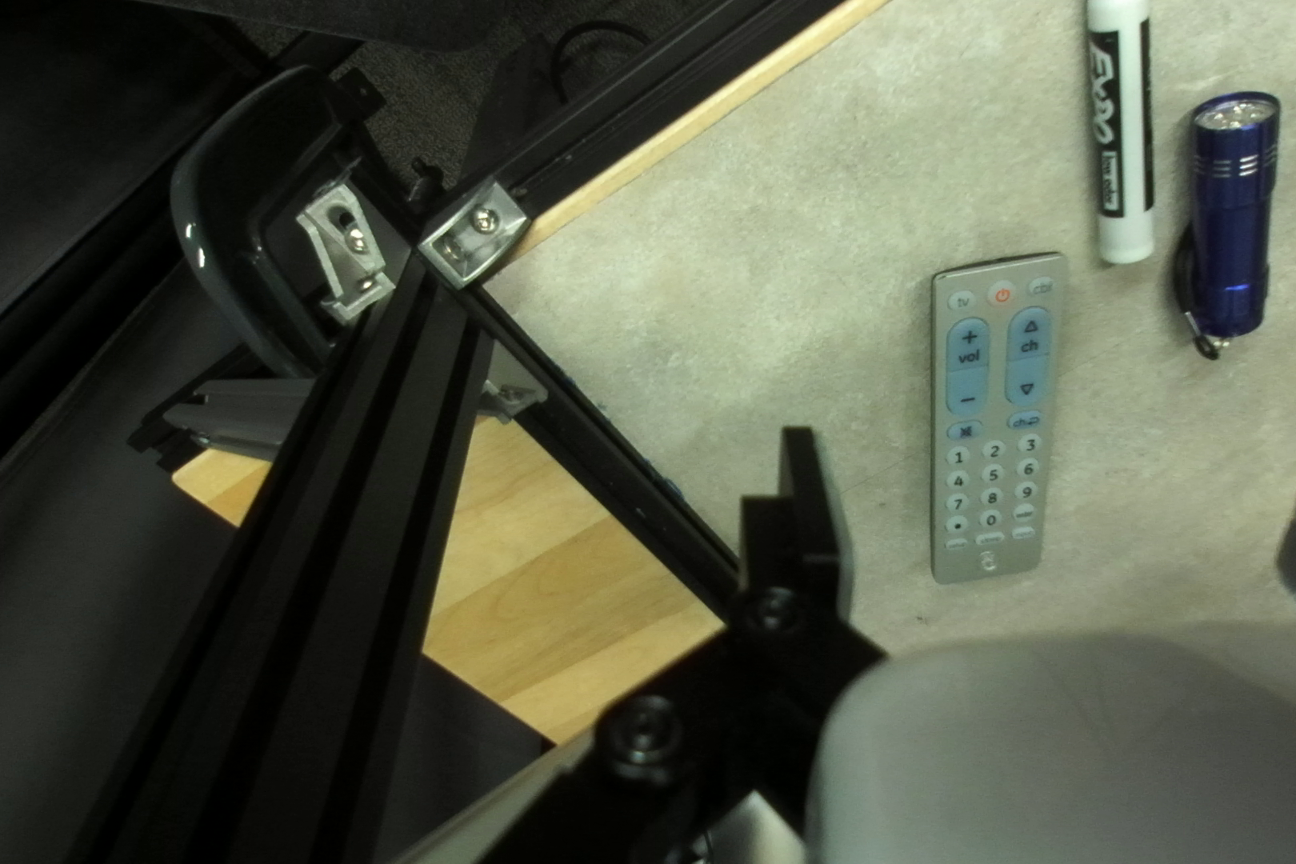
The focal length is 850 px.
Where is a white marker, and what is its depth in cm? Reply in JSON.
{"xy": [1130, 187], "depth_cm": 28.8}
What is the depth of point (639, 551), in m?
0.392
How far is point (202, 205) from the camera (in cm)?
27.2
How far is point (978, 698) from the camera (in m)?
0.075
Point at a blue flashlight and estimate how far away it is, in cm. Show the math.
Position in the image: (1221, 259)
Opposite edges: (1215, 358), (1236, 93)
Span in pixels = sqrt((1236 - 1215)^2 + (358 - 93)^2) = 266 px
Physical span ≈ 9.8 cm
Depth = focal length * physical span / span in pixels = 850 * 9.8 / 266 = 31.3 cm
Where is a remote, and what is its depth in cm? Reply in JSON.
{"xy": [997, 298], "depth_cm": 30.8}
